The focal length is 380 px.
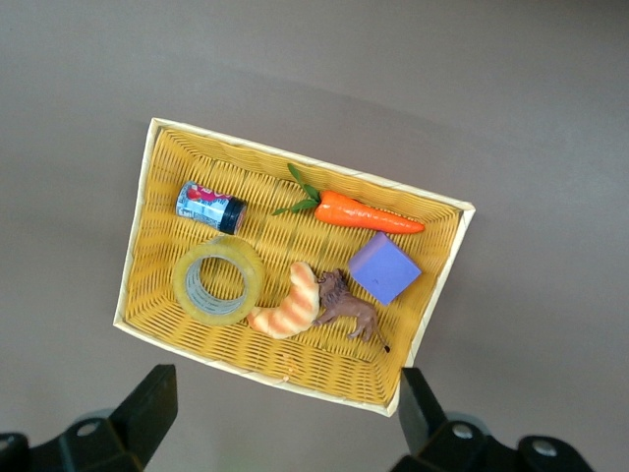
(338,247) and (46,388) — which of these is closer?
(338,247)

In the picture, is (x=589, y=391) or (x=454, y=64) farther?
(x=589, y=391)

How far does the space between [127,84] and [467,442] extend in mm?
552

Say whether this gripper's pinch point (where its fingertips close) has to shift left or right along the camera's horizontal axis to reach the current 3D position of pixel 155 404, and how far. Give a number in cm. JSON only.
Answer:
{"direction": "left", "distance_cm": 4.5}

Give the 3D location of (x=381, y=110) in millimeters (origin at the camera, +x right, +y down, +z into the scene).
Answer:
(82, -161, 482)

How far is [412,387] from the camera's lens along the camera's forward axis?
0.129 metres

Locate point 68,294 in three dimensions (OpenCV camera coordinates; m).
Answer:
(-0.368, 0.084, 0.558)

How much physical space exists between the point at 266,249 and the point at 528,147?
363mm

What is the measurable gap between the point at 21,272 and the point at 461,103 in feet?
2.167

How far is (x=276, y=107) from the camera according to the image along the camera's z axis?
48.9 centimetres

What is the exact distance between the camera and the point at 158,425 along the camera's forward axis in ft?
0.436

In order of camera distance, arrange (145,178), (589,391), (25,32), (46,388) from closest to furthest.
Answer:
1. (145,178)
2. (25,32)
3. (589,391)
4. (46,388)

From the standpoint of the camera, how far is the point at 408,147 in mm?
488

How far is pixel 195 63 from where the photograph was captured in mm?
485

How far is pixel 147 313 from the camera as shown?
1.715ft

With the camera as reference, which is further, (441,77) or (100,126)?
(100,126)

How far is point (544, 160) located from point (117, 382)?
2.249 feet

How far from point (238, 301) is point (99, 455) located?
42.1cm

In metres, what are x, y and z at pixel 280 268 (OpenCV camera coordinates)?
(-0.050, 0.043, 0.526)

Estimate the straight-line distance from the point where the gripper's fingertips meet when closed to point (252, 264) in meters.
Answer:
0.330

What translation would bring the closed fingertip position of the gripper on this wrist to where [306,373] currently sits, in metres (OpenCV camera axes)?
(-0.004, 0.123, 0.347)

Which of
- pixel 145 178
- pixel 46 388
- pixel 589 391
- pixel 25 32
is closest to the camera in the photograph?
pixel 145 178

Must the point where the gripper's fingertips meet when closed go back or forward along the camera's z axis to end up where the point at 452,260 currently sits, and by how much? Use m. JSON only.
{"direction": "forward", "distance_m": 0.287}

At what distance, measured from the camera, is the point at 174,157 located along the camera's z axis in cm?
47.6

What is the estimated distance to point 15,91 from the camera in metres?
0.506

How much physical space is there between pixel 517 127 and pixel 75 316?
0.671 m

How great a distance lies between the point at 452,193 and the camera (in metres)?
0.495
